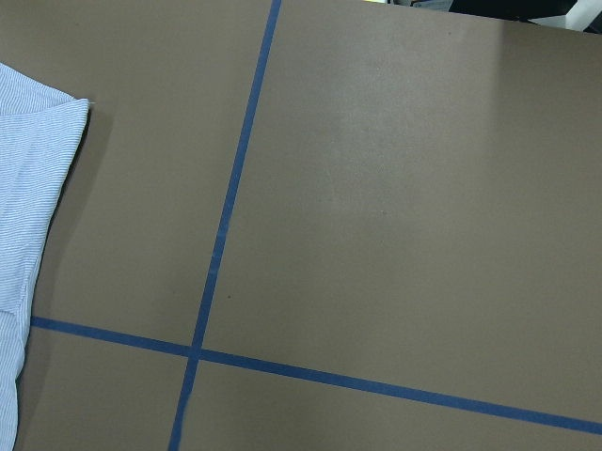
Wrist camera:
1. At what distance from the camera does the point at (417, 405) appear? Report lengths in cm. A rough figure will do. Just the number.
40
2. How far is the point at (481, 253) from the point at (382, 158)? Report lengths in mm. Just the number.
135
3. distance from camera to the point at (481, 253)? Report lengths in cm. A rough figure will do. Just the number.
42
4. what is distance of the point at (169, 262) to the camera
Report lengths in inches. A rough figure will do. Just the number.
17
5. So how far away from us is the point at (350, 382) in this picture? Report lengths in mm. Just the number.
402
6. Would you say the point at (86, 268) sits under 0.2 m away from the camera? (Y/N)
N
